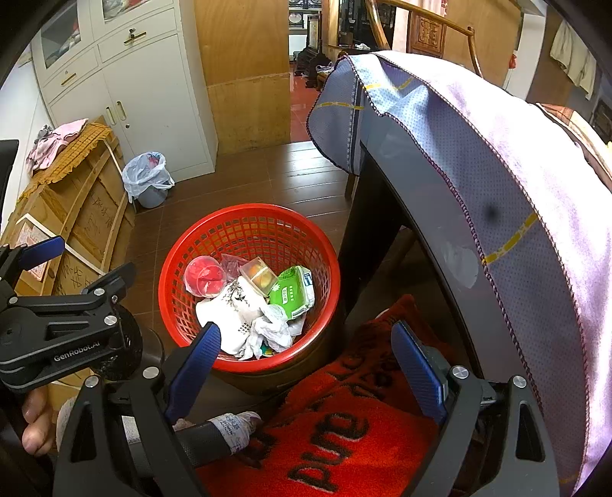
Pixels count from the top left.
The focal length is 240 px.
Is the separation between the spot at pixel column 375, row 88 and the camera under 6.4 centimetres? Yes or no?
No
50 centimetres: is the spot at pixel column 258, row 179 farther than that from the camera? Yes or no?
Yes
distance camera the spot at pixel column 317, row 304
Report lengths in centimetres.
29.2 centimetres
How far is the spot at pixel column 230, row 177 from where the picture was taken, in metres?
1.205 metres
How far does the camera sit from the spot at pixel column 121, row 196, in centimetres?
85.7 centimetres
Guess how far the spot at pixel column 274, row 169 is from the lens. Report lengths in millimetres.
1262 millimetres
